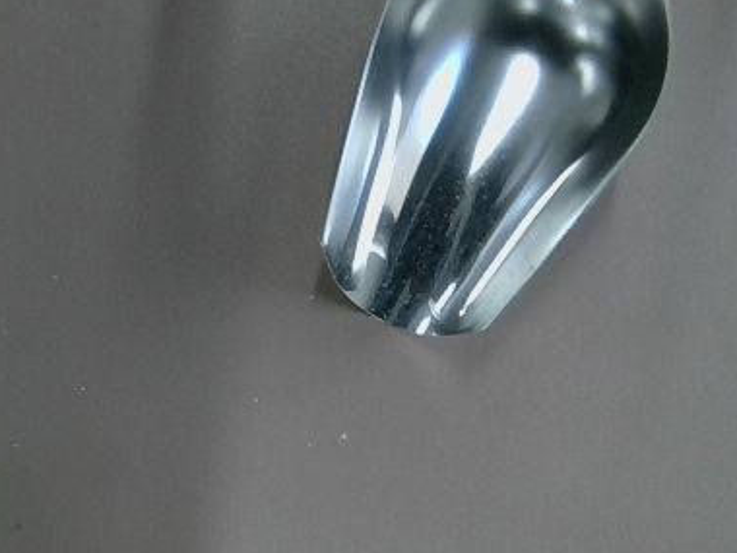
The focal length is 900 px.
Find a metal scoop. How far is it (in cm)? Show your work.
Location: (493, 132)
Edges: (360, 77), (622, 164)
Size in pixels = sqrt((622 - 360)^2 + (164 - 77)^2) = 276 px
True size ≈ 9.4 cm
Distance from the camera = focal length * true size / size in pixels = 900 * 9.4 / 276 = 30.7 cm
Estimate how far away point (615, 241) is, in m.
0.337
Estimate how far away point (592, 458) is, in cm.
33.9
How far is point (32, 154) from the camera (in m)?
0.341
